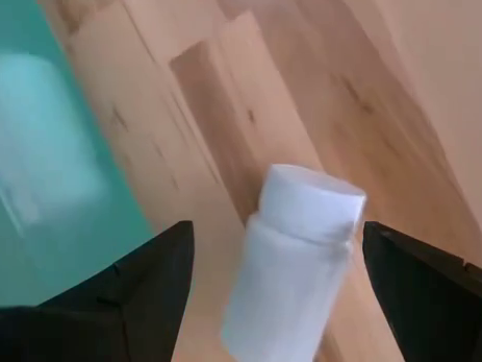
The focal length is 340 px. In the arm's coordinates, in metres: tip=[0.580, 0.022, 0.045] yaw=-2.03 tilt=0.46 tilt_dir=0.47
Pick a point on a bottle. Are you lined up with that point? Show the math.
Bottle: at (302, 226)
Where the gripper would land: (286, 232)
Offset right in the picture ≈ 0.005 m
Offset up in the picture ≈ 0.003 m
Picture right, in the arm's axes = (cos(yaw), sin(yaw)) = (cos(-2.03), sin(-2.03)) = (-0.443, -0.896)
Picture up, in the arm's axes = (-sin(yaw), cos(yaw)) = (0.896, -0.443)
Move = offset right * picture right + offset up * picture up = 0.005 * (-0.443, -0.896) + 0.003 * (0.896, -0.443) = (0.000, -0.006) m
New position = tip + move = (0.580, 0.022) + (0.000, -0.006) = (0.580, 0.016) m
Length of the move = sqrt(0.000^2 + (-0.006)^2) = 0.006 m
Lined up (within 0.02 m)? 0.006 < 0.02, so yes
